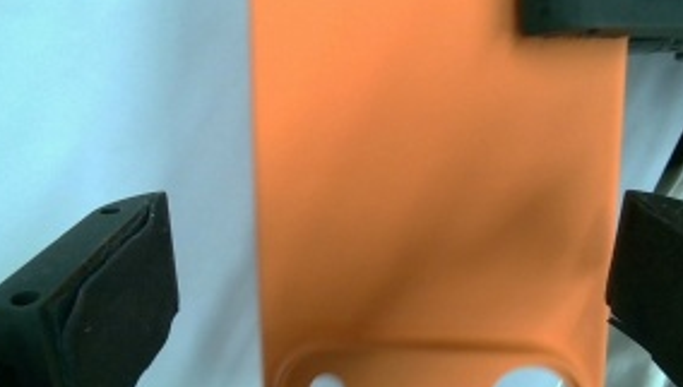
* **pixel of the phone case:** (429, 171)
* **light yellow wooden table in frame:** 0
